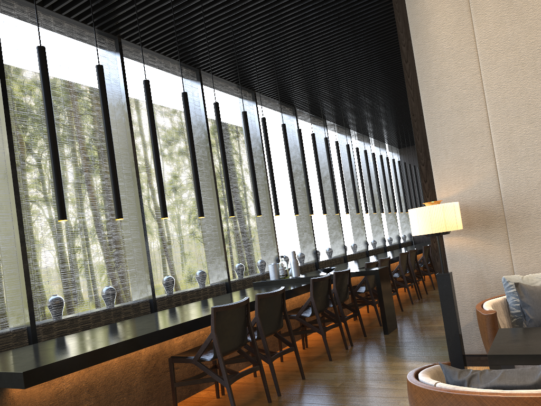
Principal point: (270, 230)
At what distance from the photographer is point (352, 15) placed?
5.87m

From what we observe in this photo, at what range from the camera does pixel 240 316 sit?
357cm

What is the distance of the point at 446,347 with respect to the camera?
14.7 ft

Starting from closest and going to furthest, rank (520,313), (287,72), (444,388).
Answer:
(444,388) < (520,313) < (287,72)

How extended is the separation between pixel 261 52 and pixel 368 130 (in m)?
6.43

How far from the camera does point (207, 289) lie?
643 cm

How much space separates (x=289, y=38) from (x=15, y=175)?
391 centimetres

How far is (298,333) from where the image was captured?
15.9ft

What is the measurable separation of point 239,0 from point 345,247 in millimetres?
6668

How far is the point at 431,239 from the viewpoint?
3.90m

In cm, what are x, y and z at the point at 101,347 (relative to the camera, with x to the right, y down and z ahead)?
(-109, 75, 300)

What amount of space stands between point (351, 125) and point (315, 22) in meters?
5.82

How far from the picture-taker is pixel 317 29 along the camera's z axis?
613cm

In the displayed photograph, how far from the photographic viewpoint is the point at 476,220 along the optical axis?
3.74 meters

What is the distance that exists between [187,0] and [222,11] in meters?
0.45

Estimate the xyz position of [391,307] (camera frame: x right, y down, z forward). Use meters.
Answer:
(1.45, 0.92, 5.63)

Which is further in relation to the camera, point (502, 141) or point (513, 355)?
point (502, 141)

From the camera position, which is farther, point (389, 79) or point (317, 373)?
point (389, 79)

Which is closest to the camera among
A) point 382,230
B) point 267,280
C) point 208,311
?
point 208,311

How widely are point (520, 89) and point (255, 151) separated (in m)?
5.00

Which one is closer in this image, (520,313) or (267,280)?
(520,313)

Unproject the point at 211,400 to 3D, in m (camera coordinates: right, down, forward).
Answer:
(-0.49, 1.41, 3.86)

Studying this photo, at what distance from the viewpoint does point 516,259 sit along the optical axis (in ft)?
11.8
